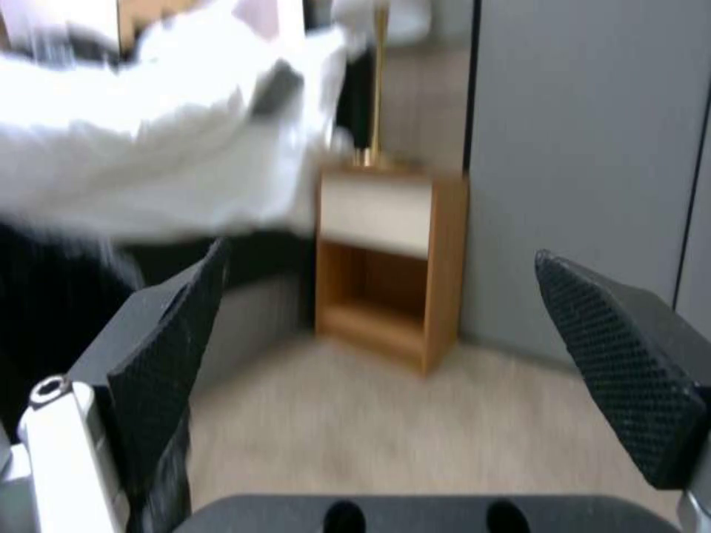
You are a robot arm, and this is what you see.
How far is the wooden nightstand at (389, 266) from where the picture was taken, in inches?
around 51.4 inches
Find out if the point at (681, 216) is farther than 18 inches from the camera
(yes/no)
yes
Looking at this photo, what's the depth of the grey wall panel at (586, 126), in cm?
around 96.8 centimetres
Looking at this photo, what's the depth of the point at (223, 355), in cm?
around 95.1 centimetres
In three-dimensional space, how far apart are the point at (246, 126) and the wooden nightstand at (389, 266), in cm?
around 63.1 centimetres
